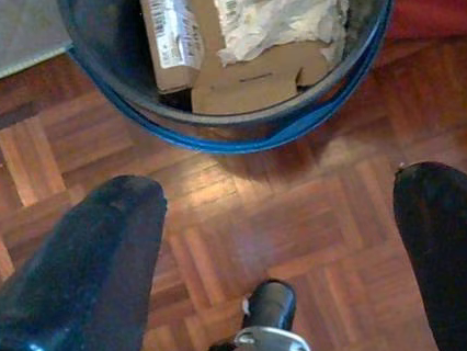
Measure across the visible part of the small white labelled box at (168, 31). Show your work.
Actual span ~ 6.1 cm
Edges: (146, 36), (197, 26)
Span in pixels = sqrt((197 - 146)**2 + (36 - 26)**2) = 52 px
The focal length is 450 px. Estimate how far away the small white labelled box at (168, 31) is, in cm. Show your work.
Distance from the camera = focal length * actual span / span in pixels = 450 * 6.1 / 52 = 52.8 cm
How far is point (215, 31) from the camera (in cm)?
50.8
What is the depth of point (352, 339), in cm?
65.7
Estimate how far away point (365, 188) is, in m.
0.652
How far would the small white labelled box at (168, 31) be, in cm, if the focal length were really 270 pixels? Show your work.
Distance from the camera = focal length * actual span / span in pixels = 270 * 6.1 / 52 = 31.7 cm
